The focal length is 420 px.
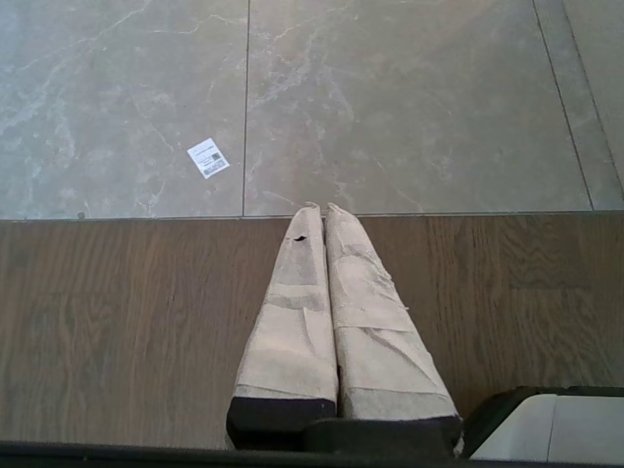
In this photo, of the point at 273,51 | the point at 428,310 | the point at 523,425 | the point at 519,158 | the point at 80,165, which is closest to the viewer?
the point at 523,425

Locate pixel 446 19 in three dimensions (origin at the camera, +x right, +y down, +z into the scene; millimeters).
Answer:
(284, -460, 932)

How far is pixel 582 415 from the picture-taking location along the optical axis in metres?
0.414

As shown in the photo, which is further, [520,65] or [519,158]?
[520,65]

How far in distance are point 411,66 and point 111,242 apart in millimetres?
677

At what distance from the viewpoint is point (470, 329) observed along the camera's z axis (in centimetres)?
69.6

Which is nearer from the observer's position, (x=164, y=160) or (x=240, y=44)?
(x=164, y=160)

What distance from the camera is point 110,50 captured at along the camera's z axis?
857 mm

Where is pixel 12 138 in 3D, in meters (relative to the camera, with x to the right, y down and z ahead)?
(-0.577, -0.183, 0.766)

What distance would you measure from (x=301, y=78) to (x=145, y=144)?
33.5 cm

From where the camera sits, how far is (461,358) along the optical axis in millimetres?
679

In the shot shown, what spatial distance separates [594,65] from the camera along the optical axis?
2.838ft

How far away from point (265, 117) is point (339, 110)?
0.478 feet

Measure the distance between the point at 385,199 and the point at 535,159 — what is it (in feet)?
0.973

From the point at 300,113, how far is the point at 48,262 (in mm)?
531

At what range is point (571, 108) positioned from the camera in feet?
2.826

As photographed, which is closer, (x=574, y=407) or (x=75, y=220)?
(x=574, y=407)

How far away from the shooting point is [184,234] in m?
0.720

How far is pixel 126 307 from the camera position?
669 mm

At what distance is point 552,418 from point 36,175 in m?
0.856

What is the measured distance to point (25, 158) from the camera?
0.752 meters

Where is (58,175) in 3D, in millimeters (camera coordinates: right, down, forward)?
(-471, -108, 745)

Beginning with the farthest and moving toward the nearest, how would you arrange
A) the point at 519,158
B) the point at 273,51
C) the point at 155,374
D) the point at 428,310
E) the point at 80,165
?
the point at 273,51, the point at 519,158, the point at 80,165, the point at 428,310, the point at 155,374
